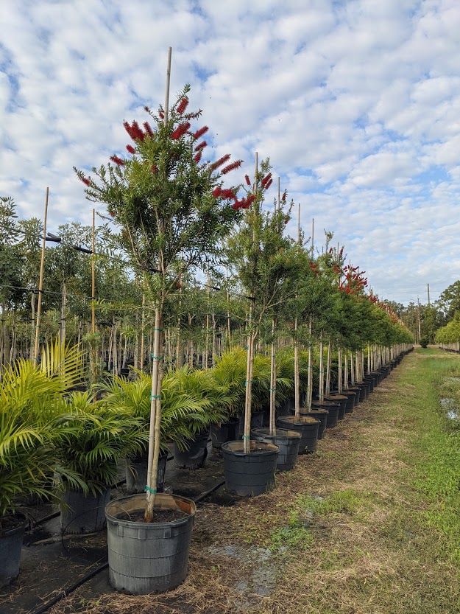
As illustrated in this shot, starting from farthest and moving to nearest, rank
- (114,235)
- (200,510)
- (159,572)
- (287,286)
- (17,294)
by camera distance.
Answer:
1. (17,294)
2. (287,286)
3. (200,510)
4. (114,235)
5. (159,572)

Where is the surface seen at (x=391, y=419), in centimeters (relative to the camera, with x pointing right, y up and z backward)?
(437, -305, -1166)

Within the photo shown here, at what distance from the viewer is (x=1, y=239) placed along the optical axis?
9281 mm

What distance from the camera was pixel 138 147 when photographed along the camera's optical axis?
150 inches

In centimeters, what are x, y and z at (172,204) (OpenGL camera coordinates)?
(-50, 90, -377)

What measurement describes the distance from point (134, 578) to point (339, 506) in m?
2.85

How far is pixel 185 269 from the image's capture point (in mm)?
4109

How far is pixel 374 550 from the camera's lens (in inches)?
160

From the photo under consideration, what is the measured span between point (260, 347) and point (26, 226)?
25.3 feet

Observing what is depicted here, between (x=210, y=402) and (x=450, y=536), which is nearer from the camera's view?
(x=450, y=536)

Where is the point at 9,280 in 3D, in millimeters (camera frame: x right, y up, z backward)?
(-4968, 598, -9703)

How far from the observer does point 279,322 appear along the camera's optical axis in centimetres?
753

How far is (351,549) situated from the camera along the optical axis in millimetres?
4078

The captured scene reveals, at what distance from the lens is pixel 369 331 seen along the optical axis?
16281 mm

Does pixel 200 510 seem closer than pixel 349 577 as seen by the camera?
No

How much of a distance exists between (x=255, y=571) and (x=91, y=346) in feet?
16.5

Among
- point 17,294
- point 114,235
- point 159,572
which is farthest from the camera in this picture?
point 17,294

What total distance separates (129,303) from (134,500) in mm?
1821

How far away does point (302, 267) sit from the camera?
6.72 m

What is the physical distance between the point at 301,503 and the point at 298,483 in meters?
0.83

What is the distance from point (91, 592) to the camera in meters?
3.28

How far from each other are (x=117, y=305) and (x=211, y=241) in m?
1.08

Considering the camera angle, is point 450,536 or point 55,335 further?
point 55,335
